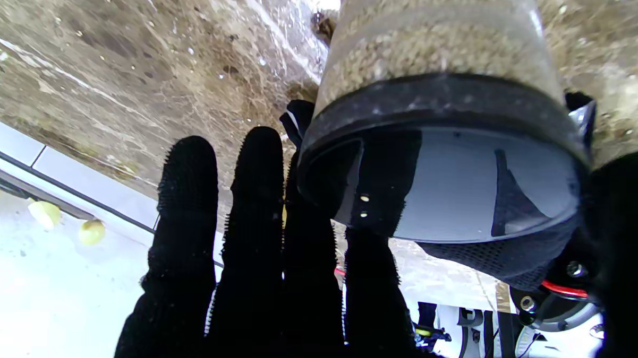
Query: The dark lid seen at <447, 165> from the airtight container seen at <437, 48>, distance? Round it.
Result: approximately 3 cm
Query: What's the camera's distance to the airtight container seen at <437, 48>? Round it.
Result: approximately 8 cm
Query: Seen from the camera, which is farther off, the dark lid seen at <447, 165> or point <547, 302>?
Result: point <547, 302>
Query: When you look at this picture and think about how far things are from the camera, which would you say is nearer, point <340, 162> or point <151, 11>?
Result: point <340, 162>
